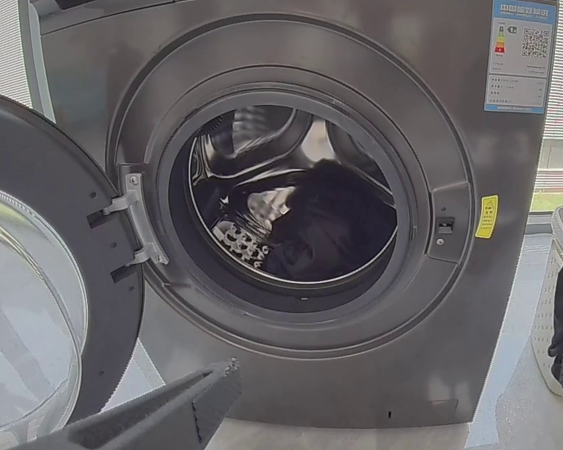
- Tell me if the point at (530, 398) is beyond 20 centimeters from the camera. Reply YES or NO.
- YES
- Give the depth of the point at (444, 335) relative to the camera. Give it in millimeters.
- 433 millimeters
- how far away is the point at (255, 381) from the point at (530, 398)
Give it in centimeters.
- 55.3 centimeters
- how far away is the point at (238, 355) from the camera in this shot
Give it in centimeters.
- 54.8 centimeters
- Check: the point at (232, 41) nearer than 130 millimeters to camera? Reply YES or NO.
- NO
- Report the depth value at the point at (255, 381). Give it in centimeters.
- 57.7 centimeters
